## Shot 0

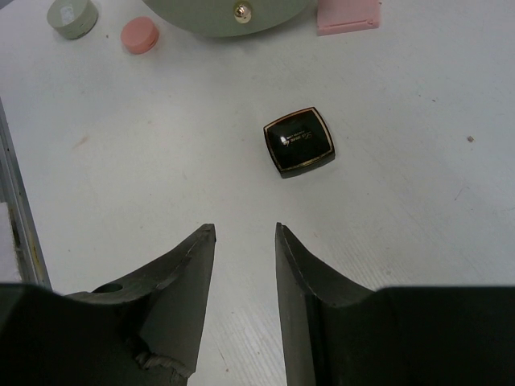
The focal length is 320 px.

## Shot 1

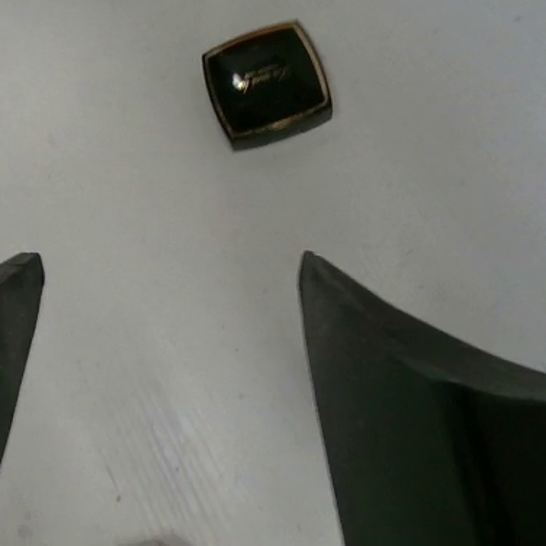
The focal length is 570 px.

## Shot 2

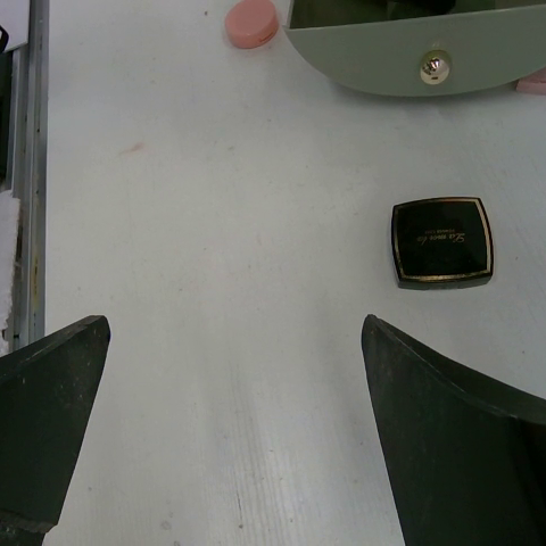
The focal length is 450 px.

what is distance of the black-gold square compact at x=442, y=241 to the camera 0.315 m
